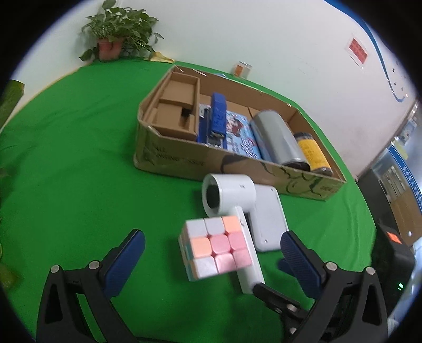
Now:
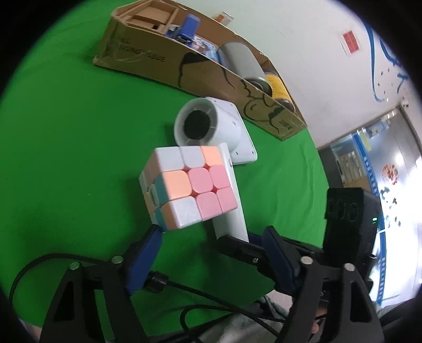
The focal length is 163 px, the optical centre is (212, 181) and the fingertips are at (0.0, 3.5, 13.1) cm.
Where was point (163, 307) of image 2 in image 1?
out of view
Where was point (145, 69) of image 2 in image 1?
[188, 172]
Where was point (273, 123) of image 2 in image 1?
[315, 191]
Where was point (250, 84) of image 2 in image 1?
[289, 169]
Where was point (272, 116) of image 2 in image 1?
[313, 186]
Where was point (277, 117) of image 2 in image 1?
[317, 185]
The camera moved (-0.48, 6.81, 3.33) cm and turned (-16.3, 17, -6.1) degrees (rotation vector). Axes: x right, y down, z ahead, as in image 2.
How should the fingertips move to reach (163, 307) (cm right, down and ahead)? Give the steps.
In image 1: out of view, so can't triangulate
Depth ≈ 11.8 cm
Right of the camera ≈ -4.7 cm
Down from the camera ≈ 12.2 cm
Offset = (right, down, depth) - fingertips = (-4.7, 12.2, 11.8) - (0.0, 3.5, 13.1) = (-4.7, 8.7, -1.3) cm
Is that point where the fingertips would close? no
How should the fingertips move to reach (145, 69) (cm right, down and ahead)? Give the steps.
In image 1: (188, 172)
Lens distortion: too large to triangulate
Depth ≈ 16.5 cm
Right of the camera ≈ -8.9 cm
Down from the camera ≈ -15.0 cm
Offset = (right, down, depth) - fingertips = (-8.9, -15.0, 16.5) - (0.0, 3.5, 13.1) = (-8.9, -18.5, 3.4) cm
Is that point where the fingertips would close? no
